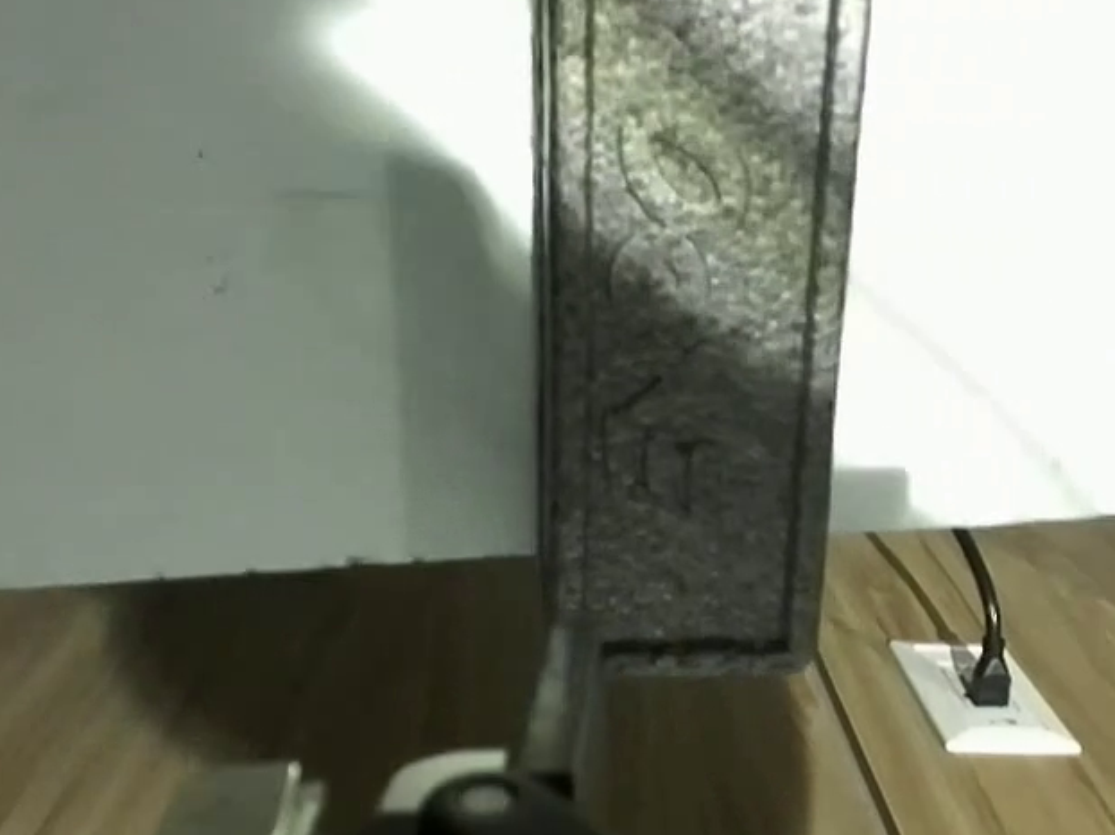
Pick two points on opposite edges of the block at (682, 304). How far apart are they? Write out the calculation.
True size ≈ 5.2 cm
Edges: (539, 296), (841, 314)
Apparent size = √((841 - 539)² + (314 - 296)²) = 303 px
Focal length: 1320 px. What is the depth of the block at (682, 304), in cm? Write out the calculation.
Distance from the camera = focal length · true size / apparent size = 1320 · 5.2 / 303 = 22.7 cm
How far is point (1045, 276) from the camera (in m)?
0.249
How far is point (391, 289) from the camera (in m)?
0.237
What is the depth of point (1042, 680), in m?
0.865
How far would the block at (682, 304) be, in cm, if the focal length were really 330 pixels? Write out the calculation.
Distance from the camera = focal length · true size / apparent size = 330 · 5.2 / 303 = 5.7 cm
